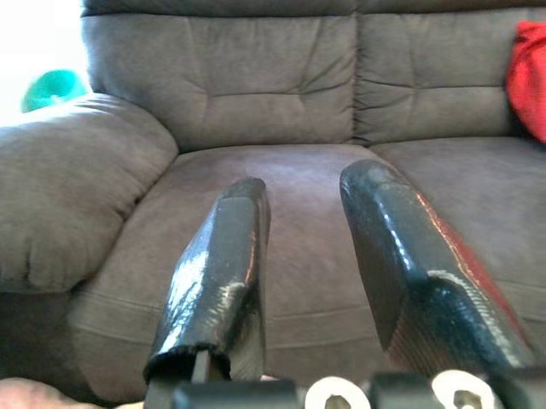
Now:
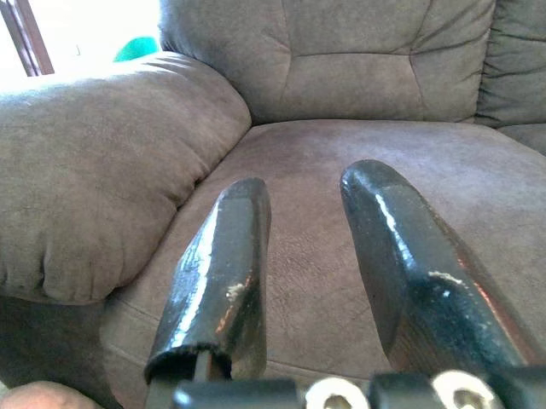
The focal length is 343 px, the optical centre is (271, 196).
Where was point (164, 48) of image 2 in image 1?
[94, 91]
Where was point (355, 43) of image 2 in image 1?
[257, 86]
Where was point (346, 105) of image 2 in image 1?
[255, 134]
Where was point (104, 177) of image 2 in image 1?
[67, 197]
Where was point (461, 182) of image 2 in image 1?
[330, 186]
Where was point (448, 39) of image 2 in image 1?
[326, 83]
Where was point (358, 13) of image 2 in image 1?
[257, 63]
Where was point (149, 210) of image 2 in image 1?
[103, 220]
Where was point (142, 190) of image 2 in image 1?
[96, 206]
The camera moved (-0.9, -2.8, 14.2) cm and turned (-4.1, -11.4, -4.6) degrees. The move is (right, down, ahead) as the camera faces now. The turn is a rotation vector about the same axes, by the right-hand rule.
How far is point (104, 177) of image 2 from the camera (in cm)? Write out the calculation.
In image 1: (67, 197)
Lens distortion: small
Corrected for the turn = (67, 197) rotated by (4.1, 11.4, 4.6) degrees = (151, 161)
Shift in x = 151 - 104 = 47 px
Pixels from centre = 151 - 271 = -120 px
Depth = (focal length * move right - pixels from centre * move ahead) / shift = (343 * (-0.9) - (-120) * 14.2) / 47 = (-308.7 - (-1704)) / 47 = 1395.3 / 47 = 29.7 cm
